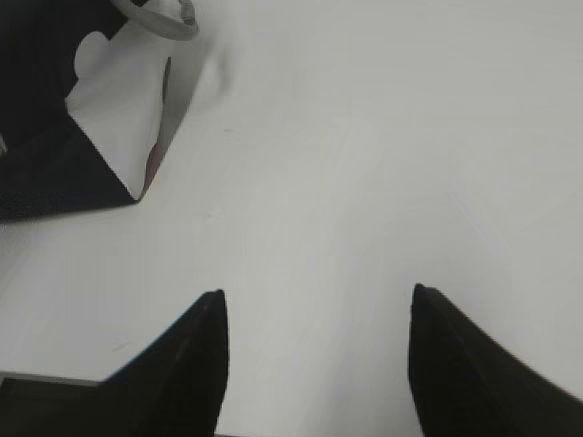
The lateral shift required before the jaws line up with the grey strap handle near <183, 30> is 9.9 cm left.
The forward offset of the grey strap handle near <183, 30> from the gripper's fingertips along the gripper's pointing direction is 31.9 cm.
Seen from the hand camera, aiming at the grey strap handle near <183, 30> calls for a shift up.
